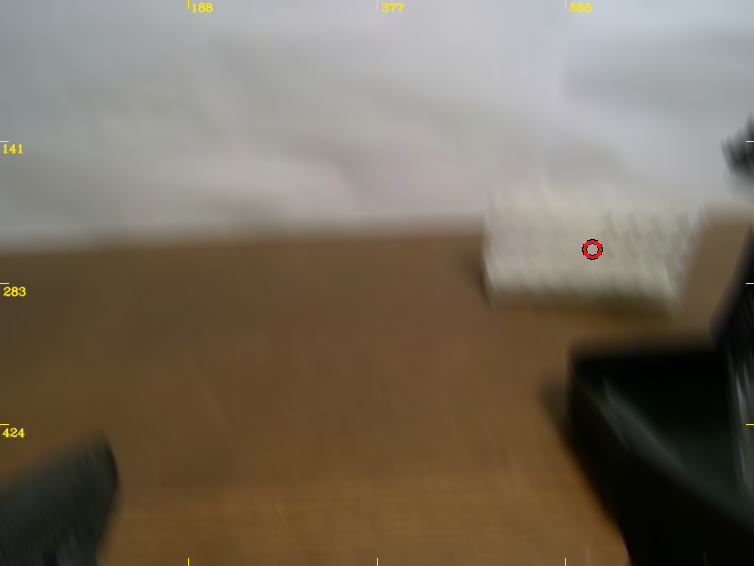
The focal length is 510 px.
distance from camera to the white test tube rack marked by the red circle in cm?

47.8

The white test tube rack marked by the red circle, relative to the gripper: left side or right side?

right

